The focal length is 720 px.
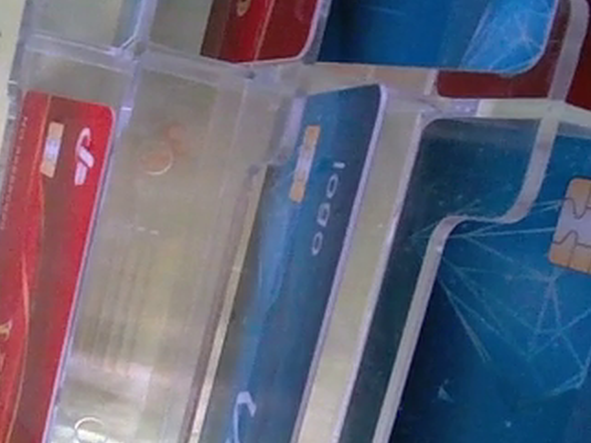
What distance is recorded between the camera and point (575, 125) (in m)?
0.083

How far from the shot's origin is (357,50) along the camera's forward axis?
106 millimetres

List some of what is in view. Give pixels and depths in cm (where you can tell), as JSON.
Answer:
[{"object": "clear tray", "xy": [116, 246]}, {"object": "credit cards", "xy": [588, 374], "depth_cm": 8.6}]

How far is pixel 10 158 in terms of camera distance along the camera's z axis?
0.533 ft

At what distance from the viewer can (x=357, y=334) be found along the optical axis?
0.363 feet

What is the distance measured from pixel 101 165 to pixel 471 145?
0.062m

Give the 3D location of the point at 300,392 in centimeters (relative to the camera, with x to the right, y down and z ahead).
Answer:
(0.0, 1.9, 8.1)

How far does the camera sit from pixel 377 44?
0.103m

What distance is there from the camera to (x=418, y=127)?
0.105 m

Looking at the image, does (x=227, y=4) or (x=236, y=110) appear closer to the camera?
(x=227, y=4)

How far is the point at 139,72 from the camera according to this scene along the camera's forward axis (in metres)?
0.166

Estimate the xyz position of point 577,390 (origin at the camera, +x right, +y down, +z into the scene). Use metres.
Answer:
(0.033, 0.020, 0.087)

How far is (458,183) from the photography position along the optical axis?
0.319 feet

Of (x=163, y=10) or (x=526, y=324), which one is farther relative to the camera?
(x=163, y=10)

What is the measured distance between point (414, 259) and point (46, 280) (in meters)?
0.072

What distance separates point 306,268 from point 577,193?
0.113 ft

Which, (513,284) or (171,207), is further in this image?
(171,207)

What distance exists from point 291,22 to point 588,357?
0.059 meters
